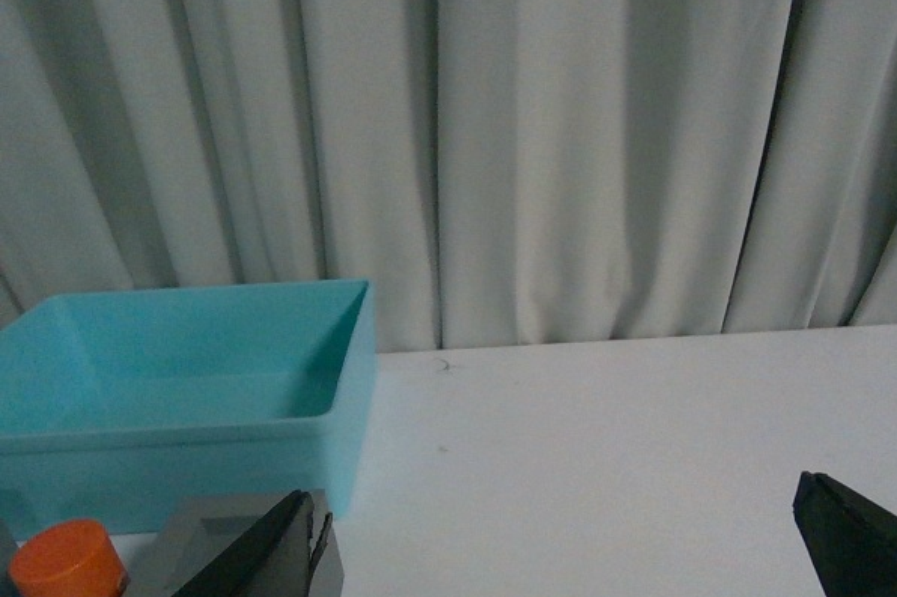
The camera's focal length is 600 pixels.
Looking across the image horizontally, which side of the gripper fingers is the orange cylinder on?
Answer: Left.
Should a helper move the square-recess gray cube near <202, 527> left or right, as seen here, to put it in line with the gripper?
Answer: Right.
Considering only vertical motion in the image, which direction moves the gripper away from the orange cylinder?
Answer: Up.
